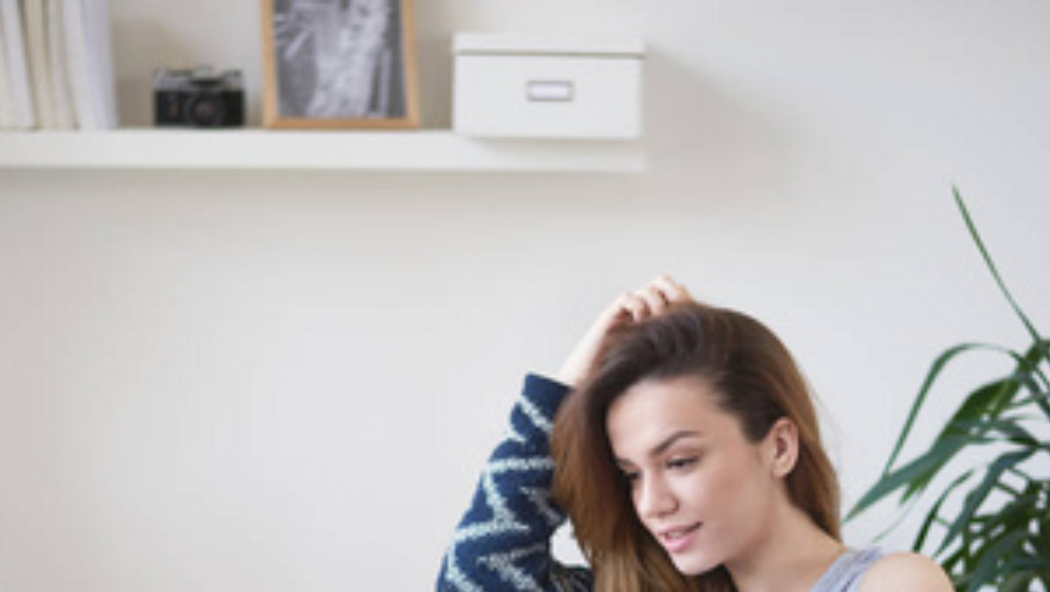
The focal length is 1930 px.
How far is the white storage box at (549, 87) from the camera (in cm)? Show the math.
Endpoints: (452, 84), (643, 91)
Actual size ~ 30.5 cm
Size in pixels = sqrt((643 - 452)**2 + (91 - 84)**2) = 191 px
Distance = focal length * actual size / size in pixels = 1930 * 30.5 / 191 = 308.2 cm
